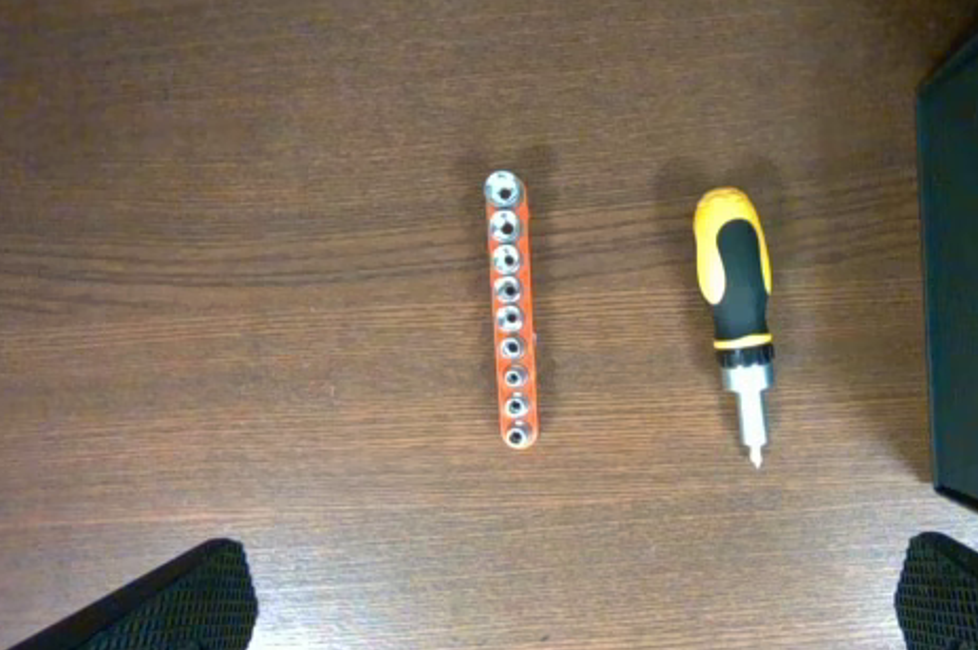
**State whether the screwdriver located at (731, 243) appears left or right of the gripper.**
The answer is right.

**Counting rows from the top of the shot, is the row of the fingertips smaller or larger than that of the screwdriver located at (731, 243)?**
The row number is larger for the fingertips.

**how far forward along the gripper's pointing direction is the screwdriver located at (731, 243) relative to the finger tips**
Roughly 19.5 cm ahead of the tips.

